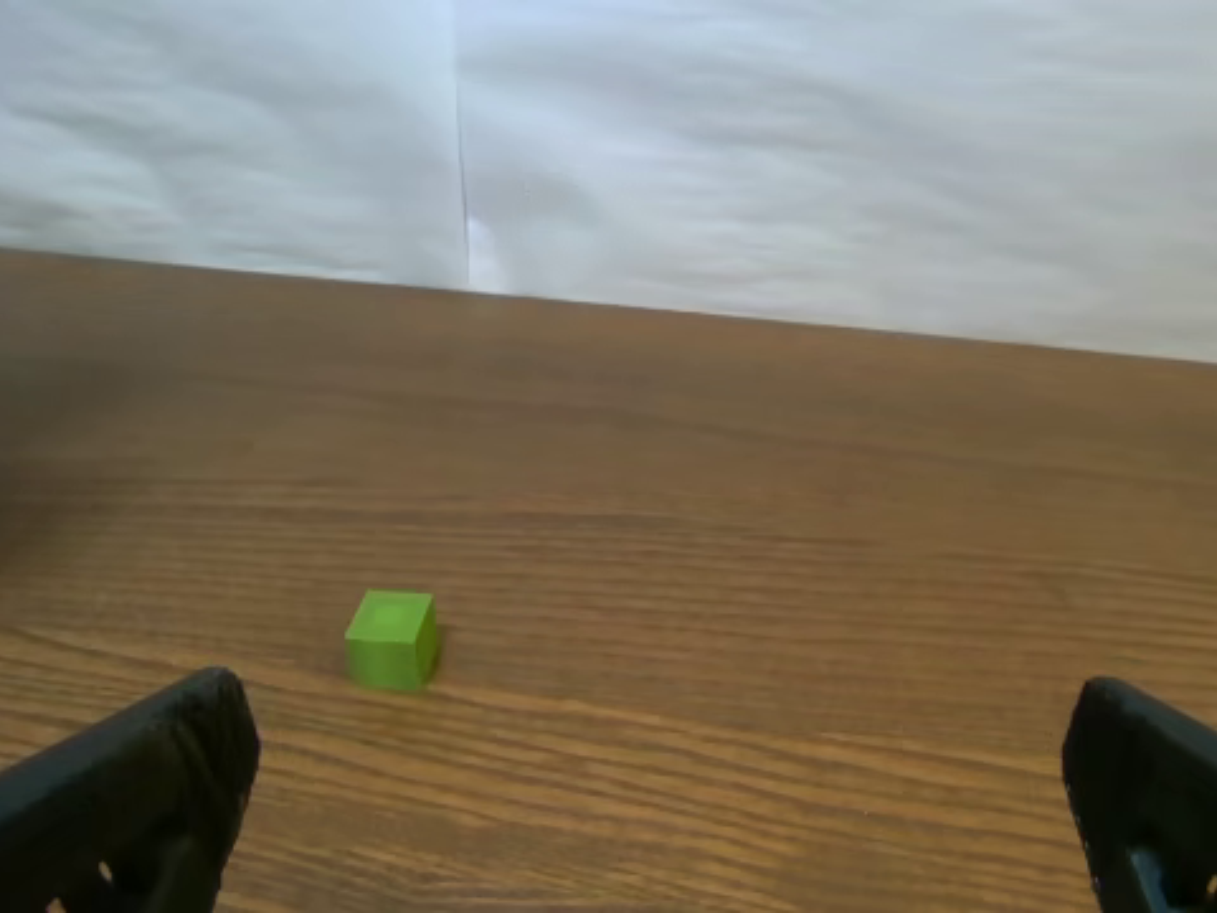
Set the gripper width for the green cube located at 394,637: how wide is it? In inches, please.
about 1.4 in
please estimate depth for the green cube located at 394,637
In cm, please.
about 30.6 cm
